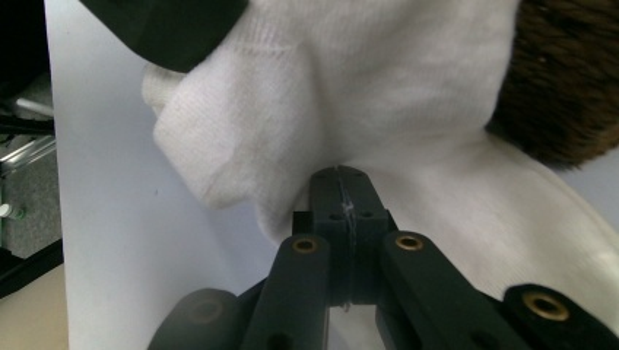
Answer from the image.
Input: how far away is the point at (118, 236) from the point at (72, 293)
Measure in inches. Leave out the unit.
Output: 1.1
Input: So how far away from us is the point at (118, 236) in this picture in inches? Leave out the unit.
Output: 5.3
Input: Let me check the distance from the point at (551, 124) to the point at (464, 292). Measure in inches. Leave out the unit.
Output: 2.9
